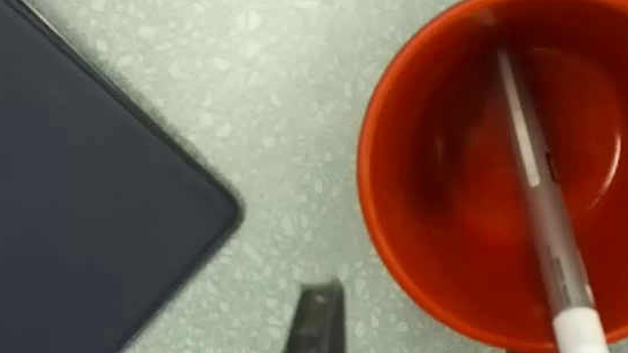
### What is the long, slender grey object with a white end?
A pen or marker

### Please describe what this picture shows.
A grey and white pen or marker lies in a round orange-red container on a pale speckled surface, with a dark flat object with a rounded corner to the left.

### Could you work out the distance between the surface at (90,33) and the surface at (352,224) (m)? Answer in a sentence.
My estimate is 0.115 m.

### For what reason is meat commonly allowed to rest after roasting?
Resting helps the meat retain its juices when it is carved.

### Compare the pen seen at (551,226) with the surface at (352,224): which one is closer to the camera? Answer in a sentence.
I'd say the pen seen at (551,226).

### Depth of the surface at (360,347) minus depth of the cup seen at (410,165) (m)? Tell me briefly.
0.050 m farther.

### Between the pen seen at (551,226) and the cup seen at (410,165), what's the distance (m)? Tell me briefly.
Around 0.050 m.

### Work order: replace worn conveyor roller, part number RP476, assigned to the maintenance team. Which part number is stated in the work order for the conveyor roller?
RP476

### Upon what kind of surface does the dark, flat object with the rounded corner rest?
A pale, speckled surface

